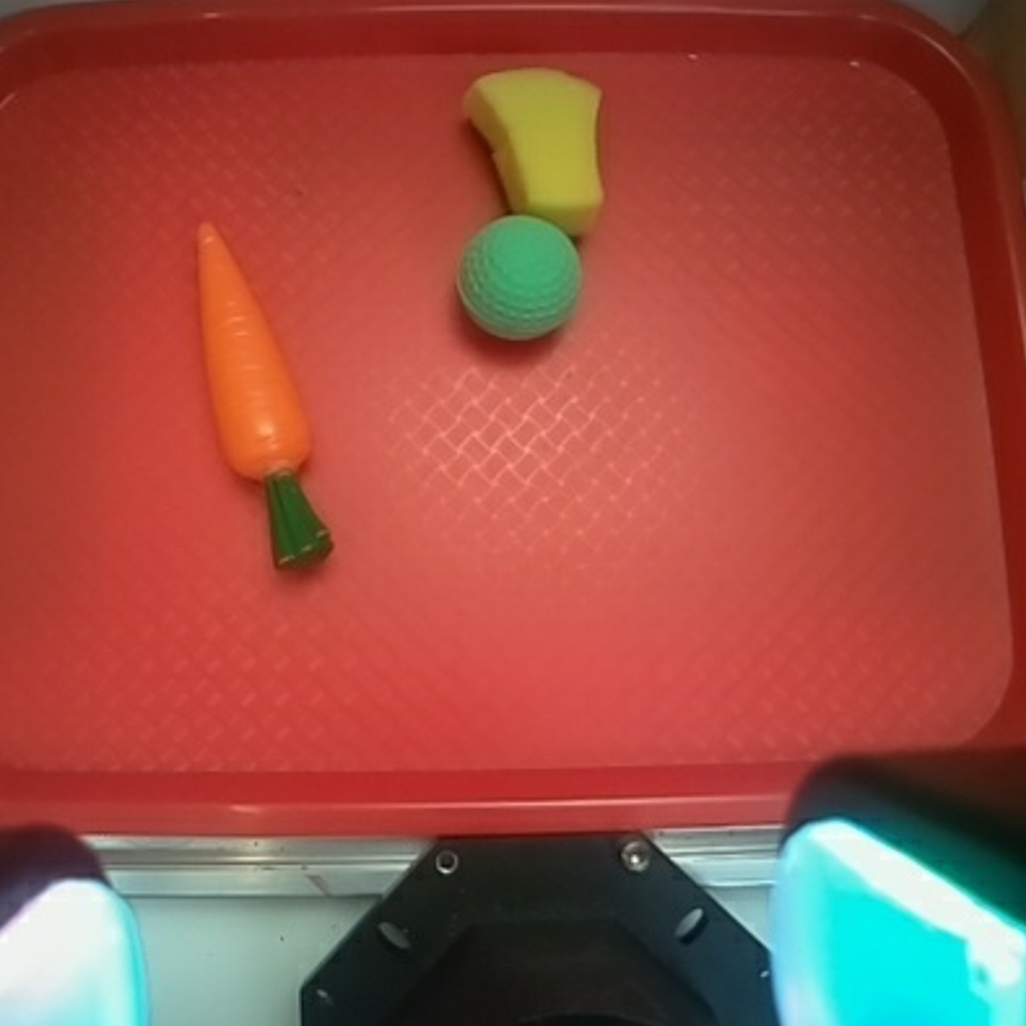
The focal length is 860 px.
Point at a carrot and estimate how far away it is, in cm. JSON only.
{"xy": [261, 422], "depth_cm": 28.1}
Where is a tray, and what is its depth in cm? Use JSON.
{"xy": [694, 546], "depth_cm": 29.1}
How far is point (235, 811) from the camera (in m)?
0.265
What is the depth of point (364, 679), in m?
0.286
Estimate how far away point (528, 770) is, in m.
0.282
